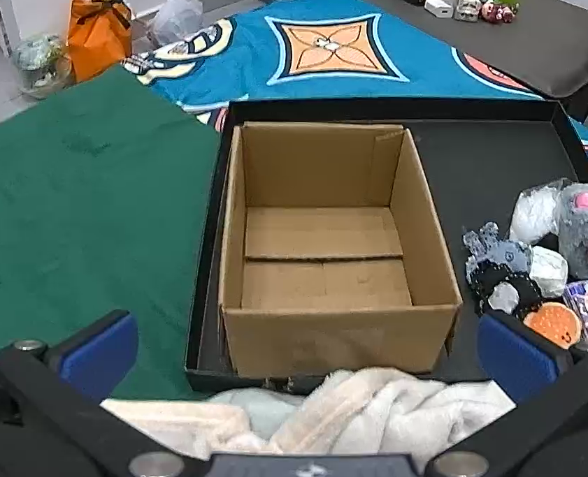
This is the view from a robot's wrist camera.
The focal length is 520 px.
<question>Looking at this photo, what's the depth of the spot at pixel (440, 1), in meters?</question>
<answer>about 0.870m</answer>
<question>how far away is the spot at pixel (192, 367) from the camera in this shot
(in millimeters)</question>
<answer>about 384mm</answer>
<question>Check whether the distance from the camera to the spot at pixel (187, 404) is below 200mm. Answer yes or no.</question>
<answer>no</answer>
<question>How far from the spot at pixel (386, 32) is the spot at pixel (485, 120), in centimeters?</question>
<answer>about 24.0cm</answer>
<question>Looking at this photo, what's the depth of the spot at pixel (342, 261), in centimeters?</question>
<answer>about 45.5cm</answer>
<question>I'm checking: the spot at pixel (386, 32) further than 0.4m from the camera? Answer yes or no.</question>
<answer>yes</answer>
